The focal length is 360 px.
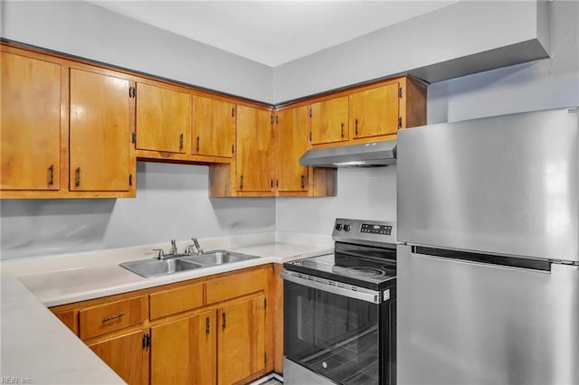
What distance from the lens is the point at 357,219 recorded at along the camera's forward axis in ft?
9.33

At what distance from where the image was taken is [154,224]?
2645mm

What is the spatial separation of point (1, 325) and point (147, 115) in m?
1.59

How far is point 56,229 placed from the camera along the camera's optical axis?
219 cm

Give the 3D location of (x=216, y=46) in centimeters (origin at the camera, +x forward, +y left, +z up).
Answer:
(270, 54, 109)

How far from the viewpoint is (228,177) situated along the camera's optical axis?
284cm

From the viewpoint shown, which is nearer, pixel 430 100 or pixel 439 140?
pixel 439 140

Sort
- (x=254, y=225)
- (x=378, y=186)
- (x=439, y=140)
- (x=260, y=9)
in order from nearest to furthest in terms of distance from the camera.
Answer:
(x=439, y=140) < (x=260, y=9) < (x=378, y=186) < (x=254, y=225)

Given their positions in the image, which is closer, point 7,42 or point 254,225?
point 7,42

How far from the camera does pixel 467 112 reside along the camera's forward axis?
233 centimetres

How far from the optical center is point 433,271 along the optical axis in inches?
68.2

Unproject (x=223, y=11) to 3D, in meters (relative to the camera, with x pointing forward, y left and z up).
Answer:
(2.18, 0.40, 1.10)

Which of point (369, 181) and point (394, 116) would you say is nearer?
point (394, 116)

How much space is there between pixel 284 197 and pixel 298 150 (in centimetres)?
65

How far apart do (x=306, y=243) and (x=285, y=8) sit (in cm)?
188

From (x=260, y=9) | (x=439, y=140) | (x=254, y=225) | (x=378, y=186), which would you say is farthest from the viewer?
(x=254, y=225)

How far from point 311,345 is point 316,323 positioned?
0.51ft

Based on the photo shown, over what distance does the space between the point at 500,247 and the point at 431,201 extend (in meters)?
0.36

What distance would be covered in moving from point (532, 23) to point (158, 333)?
2515 millimetres

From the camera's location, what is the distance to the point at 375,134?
2.41m

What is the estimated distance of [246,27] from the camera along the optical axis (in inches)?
94.6

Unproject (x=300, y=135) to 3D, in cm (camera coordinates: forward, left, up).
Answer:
(292, -9, 46)

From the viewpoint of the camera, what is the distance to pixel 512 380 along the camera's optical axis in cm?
148
